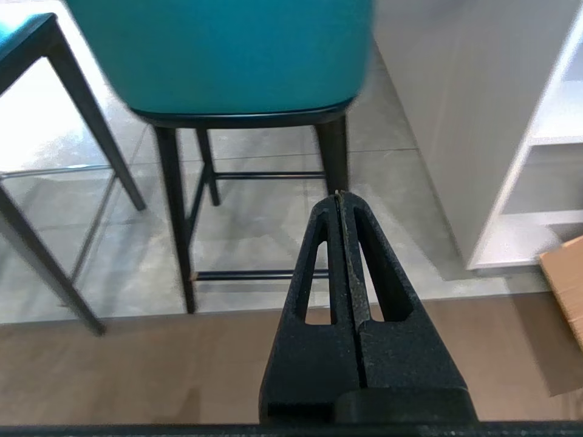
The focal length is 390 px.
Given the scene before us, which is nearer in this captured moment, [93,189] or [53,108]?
[93,189]

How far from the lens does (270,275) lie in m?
0.89

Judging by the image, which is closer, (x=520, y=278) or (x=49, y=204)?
(x=520, y=278)

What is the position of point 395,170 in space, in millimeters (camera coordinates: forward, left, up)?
(1297, -349, 160)

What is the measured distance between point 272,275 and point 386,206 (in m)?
0.48

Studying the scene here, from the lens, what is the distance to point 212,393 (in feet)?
2.77

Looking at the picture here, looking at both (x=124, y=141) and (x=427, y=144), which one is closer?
(x=427, y=144)

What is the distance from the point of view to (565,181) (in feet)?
3.40

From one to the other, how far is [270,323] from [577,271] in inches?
26.69

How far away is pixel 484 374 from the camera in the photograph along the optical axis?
819 millimetres

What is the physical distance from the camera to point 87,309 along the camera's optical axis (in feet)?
2.94

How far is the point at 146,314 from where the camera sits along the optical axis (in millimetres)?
986

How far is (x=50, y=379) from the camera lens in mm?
888

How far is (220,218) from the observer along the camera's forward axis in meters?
1.20

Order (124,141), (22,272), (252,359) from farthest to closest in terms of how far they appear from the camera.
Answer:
(124,141) > (22,272) > (252,359)

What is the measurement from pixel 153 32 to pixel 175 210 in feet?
1.22

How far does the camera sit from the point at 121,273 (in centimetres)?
108.2

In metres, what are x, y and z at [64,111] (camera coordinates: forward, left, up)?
(1.699, 0.973, 0.460)

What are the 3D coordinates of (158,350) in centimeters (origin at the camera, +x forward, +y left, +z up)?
(91.8, 31.1, -30.8)

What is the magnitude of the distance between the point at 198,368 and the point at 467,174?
74.6 centimetres

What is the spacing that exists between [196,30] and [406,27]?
104.1 cm

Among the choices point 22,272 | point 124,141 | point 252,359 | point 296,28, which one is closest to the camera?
point 296,28

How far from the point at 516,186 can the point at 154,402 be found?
1.05 m
